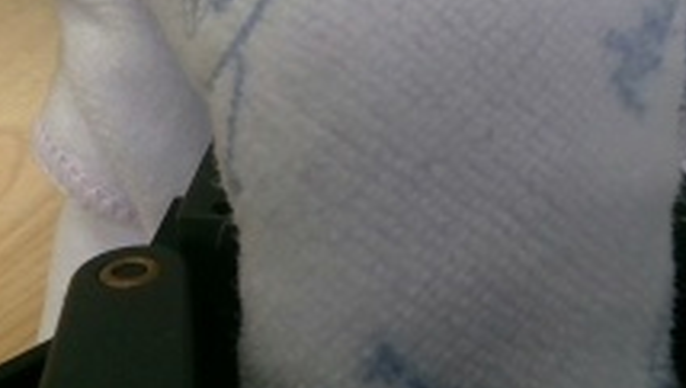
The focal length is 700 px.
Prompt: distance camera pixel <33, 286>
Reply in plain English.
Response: Roughly 0.170 m from the viewpoint.

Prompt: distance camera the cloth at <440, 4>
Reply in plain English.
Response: Roughly 0.063 m from the viewpoint.

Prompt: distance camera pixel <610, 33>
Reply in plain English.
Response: Roughly 0.066 m from the viewpoint.

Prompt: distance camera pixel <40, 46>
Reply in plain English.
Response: Roughly 0.165 m from the viewpoint.

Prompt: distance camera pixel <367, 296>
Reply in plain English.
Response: Roughly 0.068 m from the viewpoint.

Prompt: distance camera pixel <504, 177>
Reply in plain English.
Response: Roughly 0.065 m from the viewpoint.

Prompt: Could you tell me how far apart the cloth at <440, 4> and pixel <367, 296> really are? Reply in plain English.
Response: It comes to 0.028 m.

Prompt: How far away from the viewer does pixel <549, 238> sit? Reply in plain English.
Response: Its depth is about 0.067 m.

